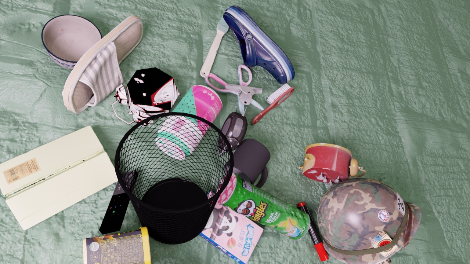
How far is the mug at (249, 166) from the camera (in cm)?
79.2
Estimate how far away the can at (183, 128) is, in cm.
75.7
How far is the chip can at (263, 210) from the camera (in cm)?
74.7
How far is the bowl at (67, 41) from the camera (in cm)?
72.5
